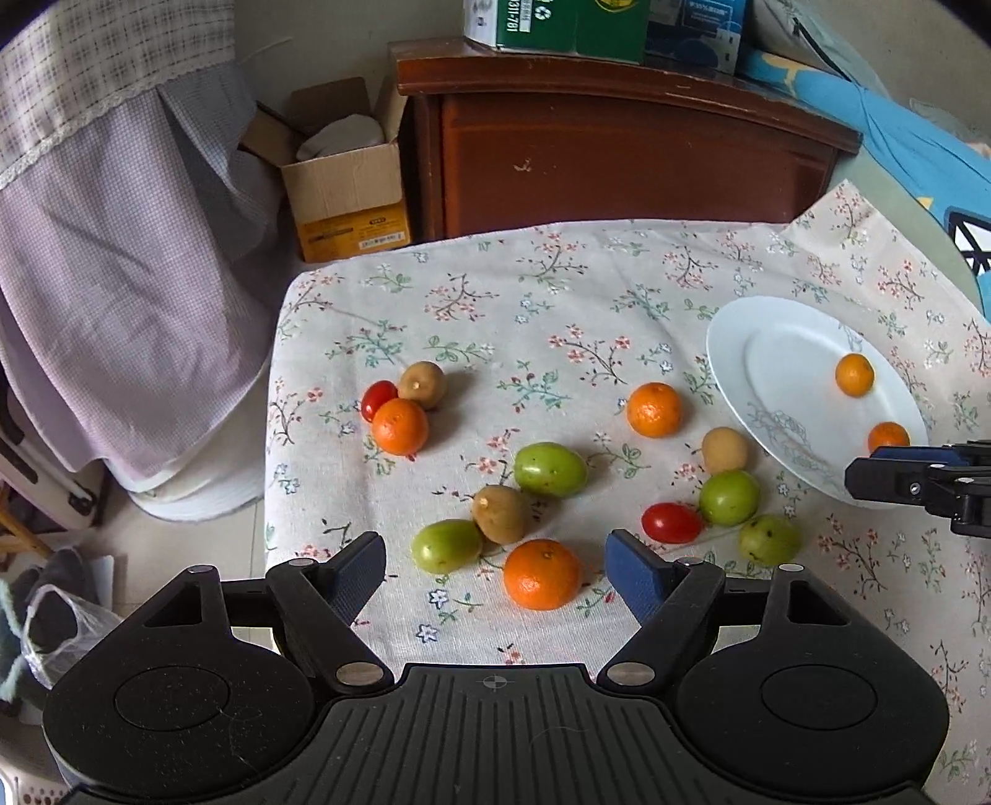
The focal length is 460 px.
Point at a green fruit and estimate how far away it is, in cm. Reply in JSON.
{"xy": [545, 468], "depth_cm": 21.7}
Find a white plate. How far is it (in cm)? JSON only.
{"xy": [775, 353], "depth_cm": 30.3}
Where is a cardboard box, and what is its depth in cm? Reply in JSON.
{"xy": [345, 199], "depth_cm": 43.0}
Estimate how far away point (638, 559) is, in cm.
11.5
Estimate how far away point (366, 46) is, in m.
0.50
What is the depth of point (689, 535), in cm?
20.8
